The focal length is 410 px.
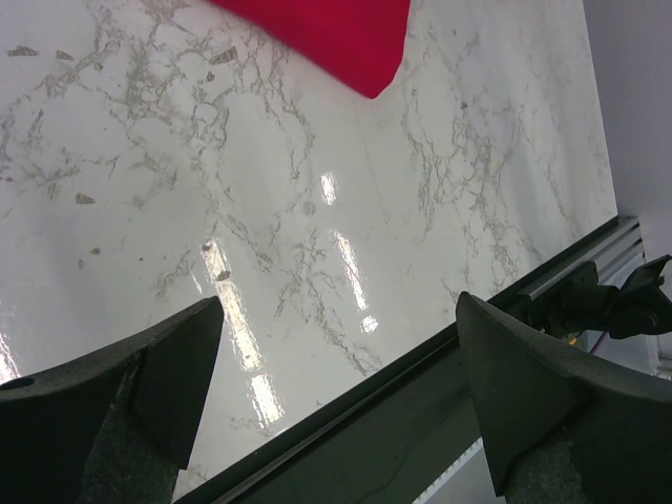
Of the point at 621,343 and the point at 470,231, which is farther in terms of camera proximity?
the point at 621,343

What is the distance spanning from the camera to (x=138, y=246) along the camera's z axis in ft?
0.911

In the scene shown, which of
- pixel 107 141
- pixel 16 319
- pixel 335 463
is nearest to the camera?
pixel 16 319

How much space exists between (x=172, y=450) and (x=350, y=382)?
0.929ft

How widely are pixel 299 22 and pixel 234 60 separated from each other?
0.220 feet

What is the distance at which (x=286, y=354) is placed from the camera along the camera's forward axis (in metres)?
0.340

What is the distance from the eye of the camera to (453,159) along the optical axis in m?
0.462

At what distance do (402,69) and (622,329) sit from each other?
400mm

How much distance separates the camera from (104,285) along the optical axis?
0.266 metres

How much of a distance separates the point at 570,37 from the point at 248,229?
0.605 meters

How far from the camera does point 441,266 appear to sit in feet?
1.469

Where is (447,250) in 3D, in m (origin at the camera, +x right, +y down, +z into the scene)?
(0.117, -0.004, 0.454)

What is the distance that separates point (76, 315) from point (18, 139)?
4.36 inches

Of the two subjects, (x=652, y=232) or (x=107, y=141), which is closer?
(x=107, y=141)

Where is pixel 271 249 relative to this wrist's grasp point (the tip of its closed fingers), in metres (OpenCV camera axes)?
(-0.055, -0.022, 0.185)

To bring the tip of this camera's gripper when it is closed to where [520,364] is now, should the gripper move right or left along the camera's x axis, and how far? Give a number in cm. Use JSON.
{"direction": "right", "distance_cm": 4.4}

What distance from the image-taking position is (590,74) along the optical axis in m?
0.656

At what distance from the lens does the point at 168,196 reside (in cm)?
28.9

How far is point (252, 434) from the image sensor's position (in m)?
0.323

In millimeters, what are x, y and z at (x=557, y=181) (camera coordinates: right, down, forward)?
(310, -105, 590)

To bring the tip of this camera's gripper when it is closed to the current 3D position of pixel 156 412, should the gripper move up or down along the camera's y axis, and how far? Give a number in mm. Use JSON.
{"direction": "down", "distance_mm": 19}

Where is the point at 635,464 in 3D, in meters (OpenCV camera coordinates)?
(0.044, 0.031, 0.060)

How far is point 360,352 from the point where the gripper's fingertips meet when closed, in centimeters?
24.7

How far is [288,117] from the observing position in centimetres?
34.4

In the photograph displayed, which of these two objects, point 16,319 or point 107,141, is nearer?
point 16,319

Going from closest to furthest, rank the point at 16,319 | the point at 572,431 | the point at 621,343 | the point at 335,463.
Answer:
the point at 572,431
the point at 16,319
the point at 335,463
the point at 621,343

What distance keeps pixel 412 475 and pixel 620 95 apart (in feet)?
2.299
